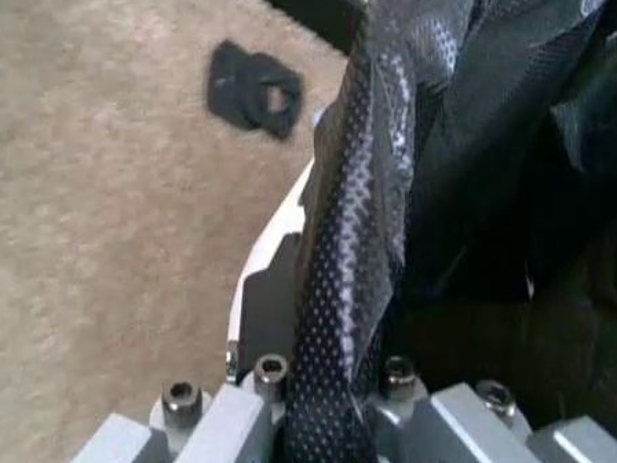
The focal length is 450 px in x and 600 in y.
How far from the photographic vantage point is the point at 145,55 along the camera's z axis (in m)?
0.368

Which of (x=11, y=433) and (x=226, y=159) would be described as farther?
(x=226, y=159)

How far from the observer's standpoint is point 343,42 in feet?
1.492

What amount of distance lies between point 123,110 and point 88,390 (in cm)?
16.6

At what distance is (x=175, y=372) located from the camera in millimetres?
321

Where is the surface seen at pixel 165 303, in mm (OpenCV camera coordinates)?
(-109, 41, 329)

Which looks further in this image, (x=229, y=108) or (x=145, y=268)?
(x=229, y=108)

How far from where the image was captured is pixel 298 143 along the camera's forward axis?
16.53 inches

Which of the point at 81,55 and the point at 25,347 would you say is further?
the point at 81,55

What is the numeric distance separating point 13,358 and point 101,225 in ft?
0.298

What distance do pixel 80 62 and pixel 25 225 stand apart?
109 mm

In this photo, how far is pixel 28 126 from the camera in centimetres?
31.2

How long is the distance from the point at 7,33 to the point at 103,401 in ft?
0.723

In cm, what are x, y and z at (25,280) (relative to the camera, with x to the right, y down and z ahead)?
(-19.5, 2.5, 28.7)

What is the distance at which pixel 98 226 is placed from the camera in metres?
0.320

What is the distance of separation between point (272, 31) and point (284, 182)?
115 mm

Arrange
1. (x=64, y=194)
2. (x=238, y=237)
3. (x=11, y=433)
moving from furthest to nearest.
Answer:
(x=238, y=237) > (x=64, y=194) > (x=11, y=433)

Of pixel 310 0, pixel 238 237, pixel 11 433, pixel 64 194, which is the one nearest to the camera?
pixel 11 433

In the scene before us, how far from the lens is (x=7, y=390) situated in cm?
26.7

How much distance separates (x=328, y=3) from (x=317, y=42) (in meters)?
0.033

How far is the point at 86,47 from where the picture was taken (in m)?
0.346

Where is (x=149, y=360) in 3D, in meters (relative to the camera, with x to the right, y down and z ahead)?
(-0.117, 0.071, 0.314)

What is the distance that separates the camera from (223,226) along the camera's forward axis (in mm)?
367
